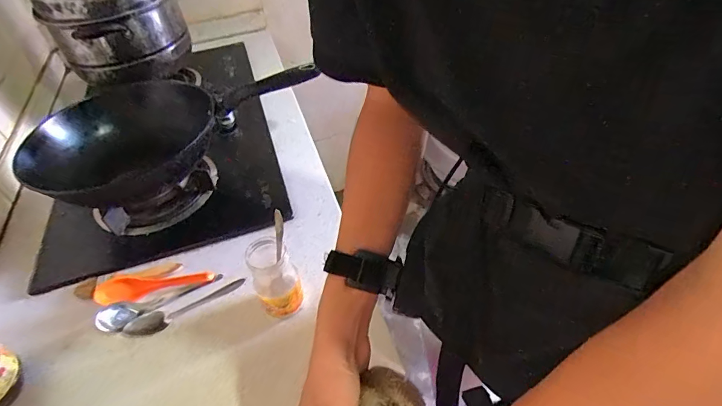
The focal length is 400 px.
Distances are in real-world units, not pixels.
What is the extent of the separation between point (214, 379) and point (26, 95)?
856 mm

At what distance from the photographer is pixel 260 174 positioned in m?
0.792

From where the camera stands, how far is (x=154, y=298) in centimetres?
61.2

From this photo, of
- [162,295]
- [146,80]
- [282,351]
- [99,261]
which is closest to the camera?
[282,351]

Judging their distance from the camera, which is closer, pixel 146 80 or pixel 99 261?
pixel 99 261

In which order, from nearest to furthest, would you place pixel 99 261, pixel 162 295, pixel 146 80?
pixel 162 295
pixel 99 261
pixel 146 80

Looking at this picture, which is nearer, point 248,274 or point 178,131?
point 248,274

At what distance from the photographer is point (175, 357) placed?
21.80 inches

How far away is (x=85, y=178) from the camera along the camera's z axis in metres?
0.713

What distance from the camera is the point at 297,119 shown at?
959mm

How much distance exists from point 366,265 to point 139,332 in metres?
0.381

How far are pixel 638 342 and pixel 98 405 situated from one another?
606 millimetres

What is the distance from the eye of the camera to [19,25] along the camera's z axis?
952 millimetres

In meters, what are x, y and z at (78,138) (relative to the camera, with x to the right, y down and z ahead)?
(-0.492, -0.112, 0.704)

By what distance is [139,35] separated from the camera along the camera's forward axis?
81.8 cm

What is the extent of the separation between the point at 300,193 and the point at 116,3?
520 mm

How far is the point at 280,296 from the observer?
53.5cm

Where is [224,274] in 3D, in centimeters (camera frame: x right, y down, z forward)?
(-21.5, 11.3, 63.8)

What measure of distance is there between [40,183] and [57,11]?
0.341 m

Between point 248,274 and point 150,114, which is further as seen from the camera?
point 150,114

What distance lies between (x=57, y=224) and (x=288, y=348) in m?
0.485

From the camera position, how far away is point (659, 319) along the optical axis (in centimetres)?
20.5

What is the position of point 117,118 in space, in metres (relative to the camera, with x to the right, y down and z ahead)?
(-0.466, -0.161, 0.774)
